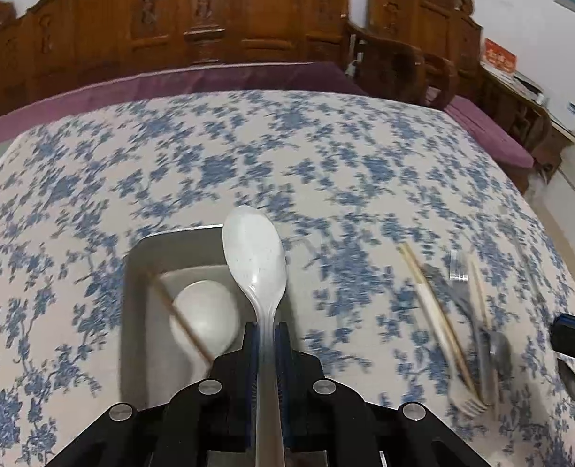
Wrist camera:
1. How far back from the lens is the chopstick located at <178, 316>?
About 8.2 inches
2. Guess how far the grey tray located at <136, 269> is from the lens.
About 8.2 inches
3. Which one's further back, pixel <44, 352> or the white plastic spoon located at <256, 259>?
Pixel <44, 352>
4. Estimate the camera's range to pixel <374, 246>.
About 12.2 inches
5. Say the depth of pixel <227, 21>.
About 35.6 inches
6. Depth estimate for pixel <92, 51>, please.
About 31.8 inches
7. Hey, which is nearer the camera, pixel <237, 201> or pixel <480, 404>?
Pixel <480, 404>
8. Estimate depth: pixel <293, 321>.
About 9.5 inches
